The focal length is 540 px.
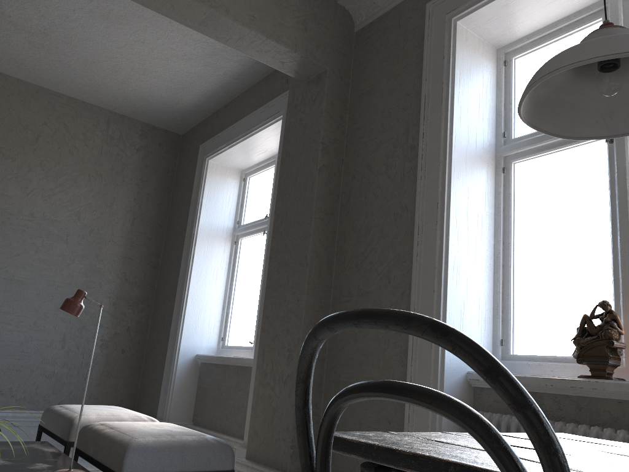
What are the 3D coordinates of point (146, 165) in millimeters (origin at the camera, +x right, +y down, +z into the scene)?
(-2061, -757, 5856)

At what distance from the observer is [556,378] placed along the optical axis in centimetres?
227

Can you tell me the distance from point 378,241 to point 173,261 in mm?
3081

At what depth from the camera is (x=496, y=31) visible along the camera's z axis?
3.04 m

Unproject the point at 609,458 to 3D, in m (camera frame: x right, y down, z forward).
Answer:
(0.51, 0.42, 1.03)

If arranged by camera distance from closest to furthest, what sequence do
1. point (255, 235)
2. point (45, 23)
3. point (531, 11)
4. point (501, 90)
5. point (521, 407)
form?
point (521, 407), point (531, 11), point (501, 90), point (45, 23), point (255, 235)

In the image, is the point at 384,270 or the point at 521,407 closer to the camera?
the point at 521,407

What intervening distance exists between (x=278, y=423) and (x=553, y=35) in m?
2.64

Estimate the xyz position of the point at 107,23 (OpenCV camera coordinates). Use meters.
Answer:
(-1.78, -1.64, 4.21)

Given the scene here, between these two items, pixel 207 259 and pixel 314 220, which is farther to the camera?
pixel 207 259

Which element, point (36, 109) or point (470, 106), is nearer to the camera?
point (470, 106)

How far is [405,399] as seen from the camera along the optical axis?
2.03 feet

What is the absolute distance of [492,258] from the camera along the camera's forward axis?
9.49 feet

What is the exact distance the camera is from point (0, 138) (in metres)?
5.02

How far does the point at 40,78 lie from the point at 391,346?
4.38m

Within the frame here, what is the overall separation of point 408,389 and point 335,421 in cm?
16

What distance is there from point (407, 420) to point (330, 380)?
68 cm

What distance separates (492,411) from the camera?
99.8 inches

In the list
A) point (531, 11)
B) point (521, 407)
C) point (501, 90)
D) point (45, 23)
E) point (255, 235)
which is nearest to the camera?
point (521, 407)

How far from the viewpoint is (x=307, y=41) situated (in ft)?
11.5

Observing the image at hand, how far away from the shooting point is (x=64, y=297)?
17.0 feet

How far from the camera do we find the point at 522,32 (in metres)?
3.04

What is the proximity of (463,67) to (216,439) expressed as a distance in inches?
93.8
